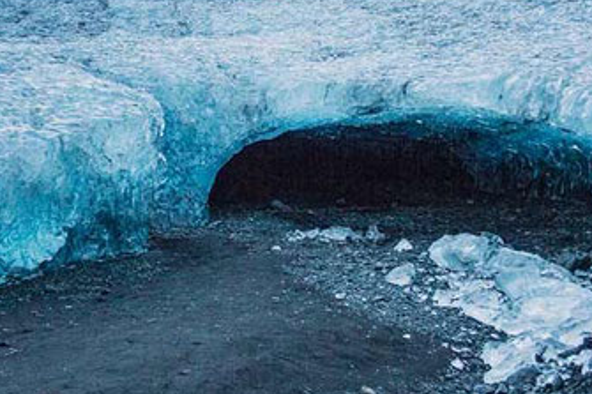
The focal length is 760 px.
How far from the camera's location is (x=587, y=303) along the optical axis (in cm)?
605

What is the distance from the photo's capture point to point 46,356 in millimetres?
5483

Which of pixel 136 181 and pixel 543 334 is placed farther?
pixel 136 181

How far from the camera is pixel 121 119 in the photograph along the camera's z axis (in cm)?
814

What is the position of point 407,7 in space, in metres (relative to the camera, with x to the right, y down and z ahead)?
(1.68, -2.90, 11.77)

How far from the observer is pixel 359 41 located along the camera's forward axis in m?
10.5

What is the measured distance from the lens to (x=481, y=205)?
9487mm

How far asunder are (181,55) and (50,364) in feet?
18.8

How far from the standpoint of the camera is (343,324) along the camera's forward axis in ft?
19.9

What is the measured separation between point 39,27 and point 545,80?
335 inches

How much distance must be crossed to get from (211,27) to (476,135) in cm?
536

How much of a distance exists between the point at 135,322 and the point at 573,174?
5.14m

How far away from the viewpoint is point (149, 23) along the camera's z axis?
12647 mm

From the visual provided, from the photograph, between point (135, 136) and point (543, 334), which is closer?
point (543, 334)

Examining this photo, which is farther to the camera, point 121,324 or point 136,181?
point 136,181

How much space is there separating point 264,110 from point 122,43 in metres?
2.81

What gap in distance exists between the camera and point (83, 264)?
7.79m

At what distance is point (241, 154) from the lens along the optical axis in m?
10.8

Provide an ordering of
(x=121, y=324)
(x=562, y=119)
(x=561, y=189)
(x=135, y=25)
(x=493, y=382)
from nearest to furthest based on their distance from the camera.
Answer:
(x=493, y=382) → (x=121, y=324) → (x=562, y=119) → (x=561, y=189) → (x=135, y=25)

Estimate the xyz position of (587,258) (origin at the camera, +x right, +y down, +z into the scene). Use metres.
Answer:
(2.62, 0.55, 7.13)

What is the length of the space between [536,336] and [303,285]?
2.19 m

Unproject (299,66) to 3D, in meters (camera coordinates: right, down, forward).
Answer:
(0.03, -1.68, 9.77)

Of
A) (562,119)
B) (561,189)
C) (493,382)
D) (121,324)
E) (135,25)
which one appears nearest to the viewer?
(493,382)
